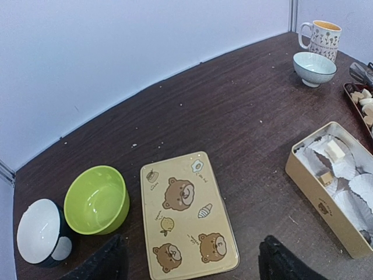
the bear-printed lid at (186, 216) lateral position vs fingertips (inches; positive means right) = -0.4
gripper tip distance to the tan box at (318, 196) (inches) = 8.4
remaining stroke from fingertips to the bear-printed lid at (186, 216) (inches) = 5.3
